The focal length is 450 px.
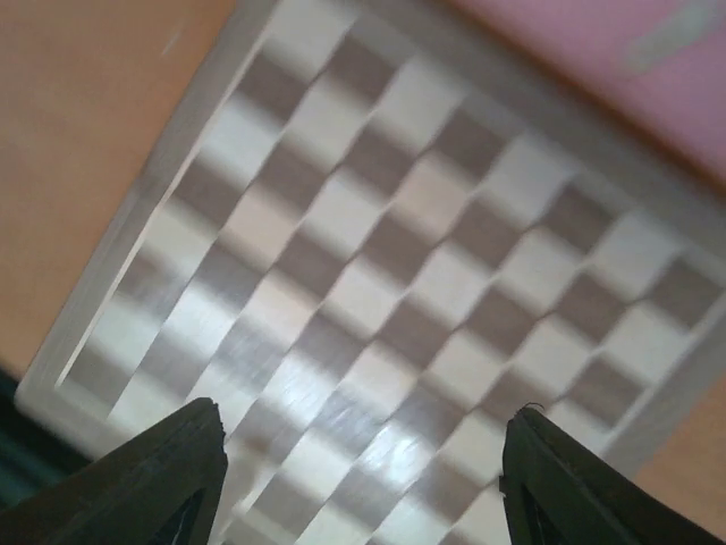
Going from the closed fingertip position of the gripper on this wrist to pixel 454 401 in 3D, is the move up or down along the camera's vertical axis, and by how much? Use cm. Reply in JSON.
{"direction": "down", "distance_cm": 3.1}

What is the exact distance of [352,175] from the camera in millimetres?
212

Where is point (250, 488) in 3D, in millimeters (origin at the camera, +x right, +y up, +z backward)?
(-61, -117, -239)

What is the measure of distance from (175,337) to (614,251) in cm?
22.1

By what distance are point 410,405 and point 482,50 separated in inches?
6.79

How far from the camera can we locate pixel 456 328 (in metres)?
0.217

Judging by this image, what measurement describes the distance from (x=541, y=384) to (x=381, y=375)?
7.9cm

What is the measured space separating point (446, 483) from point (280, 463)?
8.7cm

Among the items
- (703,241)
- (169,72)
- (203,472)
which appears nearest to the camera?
(203,472)

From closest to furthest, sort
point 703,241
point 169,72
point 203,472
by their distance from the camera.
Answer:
point 203,472
point 703,241
point 169,72

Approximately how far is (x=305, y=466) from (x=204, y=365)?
0.075 metres

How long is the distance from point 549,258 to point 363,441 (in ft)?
0.426

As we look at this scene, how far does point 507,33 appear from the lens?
216 mm

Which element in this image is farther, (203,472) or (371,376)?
(371,376)

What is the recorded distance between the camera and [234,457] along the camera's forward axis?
0.776ft

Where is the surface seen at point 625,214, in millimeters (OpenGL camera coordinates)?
(122, 27, -205)

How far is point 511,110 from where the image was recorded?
203 mm

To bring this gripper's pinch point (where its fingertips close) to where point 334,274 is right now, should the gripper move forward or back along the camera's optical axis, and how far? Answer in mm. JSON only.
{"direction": "forward", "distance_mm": 123}

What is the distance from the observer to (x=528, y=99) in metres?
0.202

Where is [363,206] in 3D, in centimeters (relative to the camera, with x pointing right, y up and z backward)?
(0.0, 3.1, -21.3)

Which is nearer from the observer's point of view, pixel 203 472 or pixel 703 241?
pixel 203 472

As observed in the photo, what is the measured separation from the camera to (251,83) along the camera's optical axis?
21.0 cm

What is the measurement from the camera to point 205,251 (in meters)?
0.222

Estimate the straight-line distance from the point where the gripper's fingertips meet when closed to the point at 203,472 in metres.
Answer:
0.034

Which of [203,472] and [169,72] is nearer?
[203,472]

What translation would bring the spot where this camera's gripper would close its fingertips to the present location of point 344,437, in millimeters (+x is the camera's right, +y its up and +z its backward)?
(-11, -52, -134)

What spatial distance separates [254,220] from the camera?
0.716ft
